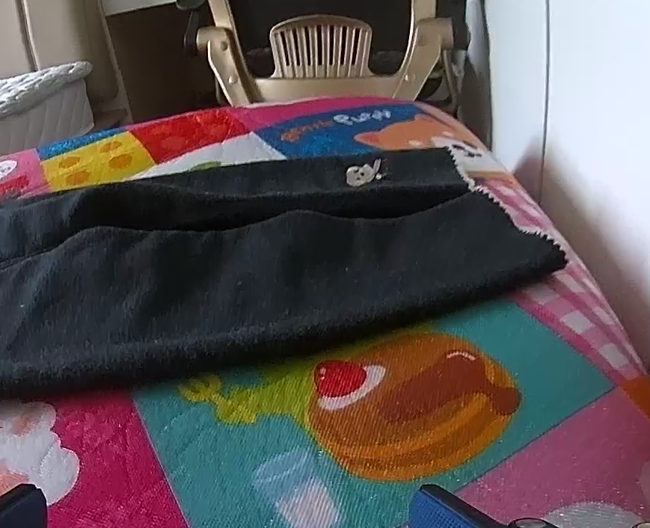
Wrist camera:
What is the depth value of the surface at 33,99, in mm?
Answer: Looks like 1059 millimeters.
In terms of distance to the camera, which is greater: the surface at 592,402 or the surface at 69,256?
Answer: The surface at 69,256 is further.
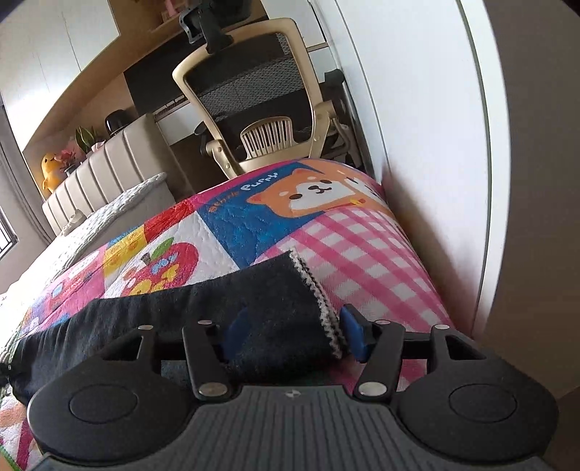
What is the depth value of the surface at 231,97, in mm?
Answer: Looks like 832 millimeters.
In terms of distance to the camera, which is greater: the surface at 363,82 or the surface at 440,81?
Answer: The surface at 363,82 is further.
